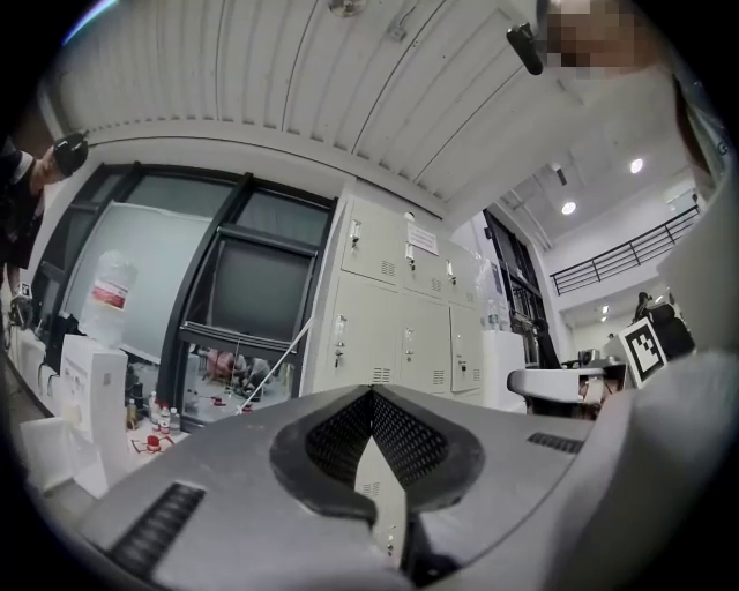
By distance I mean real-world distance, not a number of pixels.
Pixel 305,180 lies at a distance from pixel 306,216 of about 0.4 m.
Pixel 263,368 and pixel 341,165 are 1.9 m apart.
As for pixel 306,216 and pixel 506,233, the farther away is pixel 506,233.
